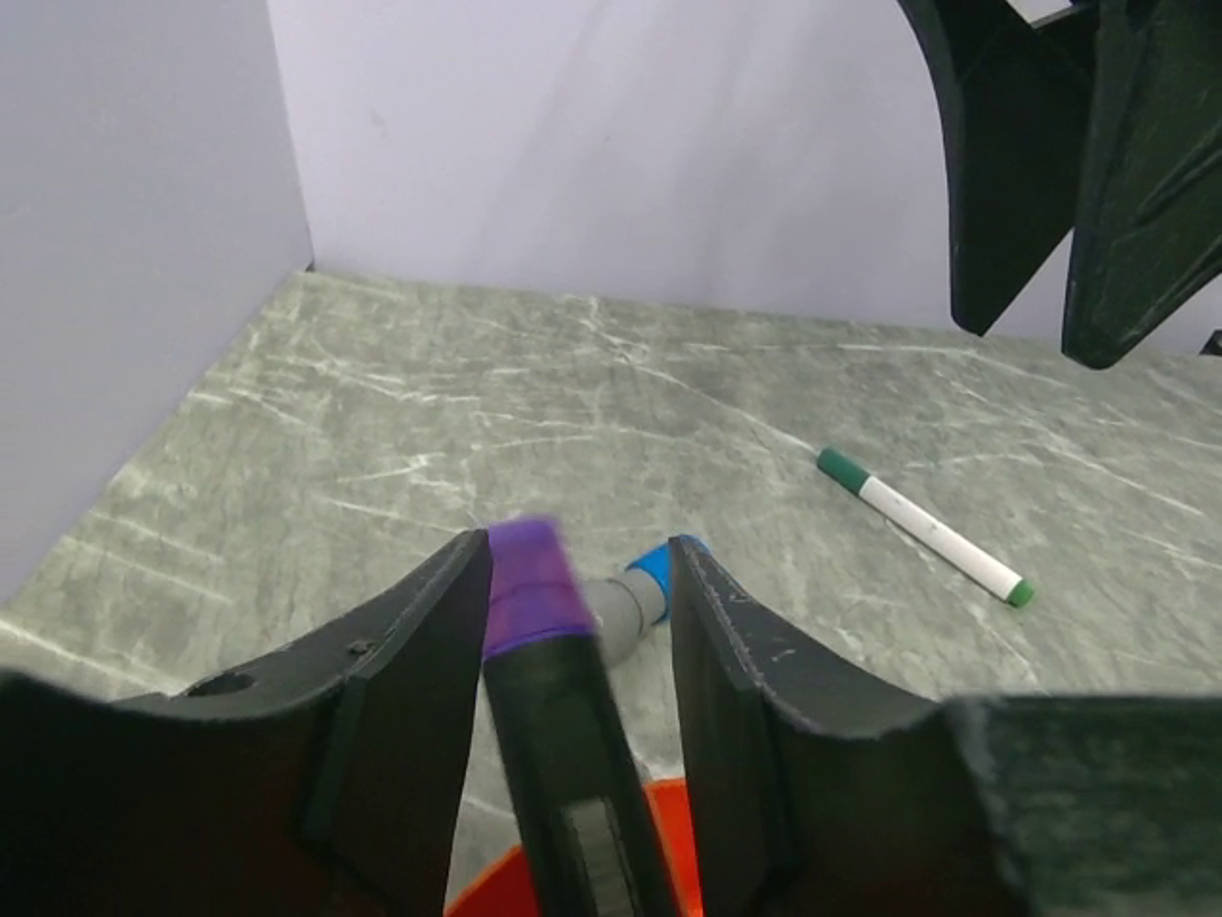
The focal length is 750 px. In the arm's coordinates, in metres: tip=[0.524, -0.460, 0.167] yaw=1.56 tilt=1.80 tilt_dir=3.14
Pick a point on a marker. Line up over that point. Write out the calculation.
Marker: pixel (833, 463)
Where the gripper would land: (573, 875)
Offset right in the image ≈ 0.130 m
Offset up in the image ≈ 0.213 m
Image right, in the arm's axes = (cos(yaw), sin(yaw)) = (cos(1.56), sin(1.56)) = (0.011, 1.000)
Image up, in the arm's axes = (-sin(yaw), cos(yaw)) = (-1.000, 0.011)
Move = offset right × image right + offset up × image up = 0.130 × (0.011, 1.000) + 0.213 × (-1.000, 0.011) = (-0.212, 0.132) m
Target = tip + move = (0.524, -0.460) + (-0.212, 0.132) = (0.312, -0.328) m
Distance to move = √((-0.212)² + 0.132²) = 0.250 m
Lined up to begin with (within 0.02 m)? 0.250 ≥ 0.02, so no
